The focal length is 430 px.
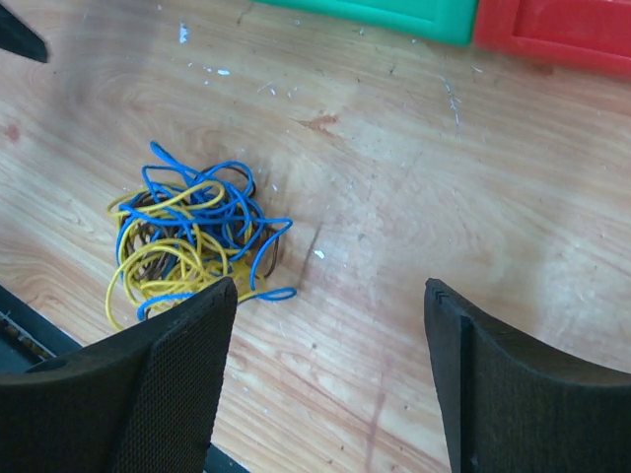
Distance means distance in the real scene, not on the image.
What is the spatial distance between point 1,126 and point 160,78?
0.164 meters

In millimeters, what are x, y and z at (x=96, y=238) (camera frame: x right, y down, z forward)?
(-152, 2, 307)

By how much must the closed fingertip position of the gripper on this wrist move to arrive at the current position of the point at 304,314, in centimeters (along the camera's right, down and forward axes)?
(-1.2, 2.5, 8.7)

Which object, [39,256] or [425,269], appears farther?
[39,256]

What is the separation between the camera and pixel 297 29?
9.34 inches

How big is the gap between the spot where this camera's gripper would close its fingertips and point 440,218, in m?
0.083

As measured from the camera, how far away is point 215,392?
0.129m

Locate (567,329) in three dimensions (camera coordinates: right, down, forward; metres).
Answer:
(0.113, 0.042, 0.180)

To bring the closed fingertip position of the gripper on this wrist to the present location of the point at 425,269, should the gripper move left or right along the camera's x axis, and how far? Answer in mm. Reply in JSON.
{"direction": "right", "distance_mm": 49}

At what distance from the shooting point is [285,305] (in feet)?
0.793

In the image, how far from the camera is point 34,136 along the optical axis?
335 millimetres

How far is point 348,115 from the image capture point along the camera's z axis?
0.224 metres

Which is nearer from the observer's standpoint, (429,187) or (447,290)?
(447,290)

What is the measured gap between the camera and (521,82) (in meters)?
0.187

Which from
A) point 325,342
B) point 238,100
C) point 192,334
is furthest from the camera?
point 238,100

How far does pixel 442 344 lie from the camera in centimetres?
11.9

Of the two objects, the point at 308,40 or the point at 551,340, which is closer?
the point at 551,340

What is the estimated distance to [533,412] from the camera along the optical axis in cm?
6.1

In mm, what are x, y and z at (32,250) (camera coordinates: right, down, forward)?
(-214, 11, 336)

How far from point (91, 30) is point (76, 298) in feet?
0.624

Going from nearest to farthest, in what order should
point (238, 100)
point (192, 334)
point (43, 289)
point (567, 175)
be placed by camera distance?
point (192, 334), point (567, 175), point (238, 100), point (43, 289)

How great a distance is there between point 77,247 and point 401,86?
25.1 centimetres

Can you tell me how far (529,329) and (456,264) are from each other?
44 mm

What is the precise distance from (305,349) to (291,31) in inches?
7.04

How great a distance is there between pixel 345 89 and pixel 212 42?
9.6cm

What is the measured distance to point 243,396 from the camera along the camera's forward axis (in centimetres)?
25.5

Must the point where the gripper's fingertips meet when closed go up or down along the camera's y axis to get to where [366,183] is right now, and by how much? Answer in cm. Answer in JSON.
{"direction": "up", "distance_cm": 4.6}
